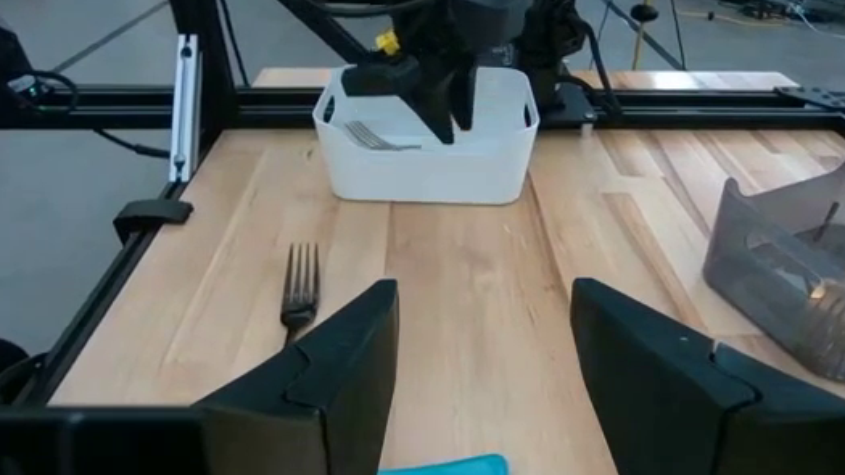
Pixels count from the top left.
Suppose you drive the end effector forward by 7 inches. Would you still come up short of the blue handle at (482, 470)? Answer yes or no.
No.
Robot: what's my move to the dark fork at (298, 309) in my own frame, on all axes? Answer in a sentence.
The three-part move needed to put the fingertips on the dark fork at (298, 309) is 4.4 inches to the left, 5.5 inches down and 8.7 inches forward.
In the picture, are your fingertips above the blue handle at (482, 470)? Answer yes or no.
Yes.
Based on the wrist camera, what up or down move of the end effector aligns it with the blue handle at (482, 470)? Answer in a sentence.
Measured in the wrist cam image, the blue handle at (482, 470)'s vertical distance from the end effector's aim line is 6.9 inches down.
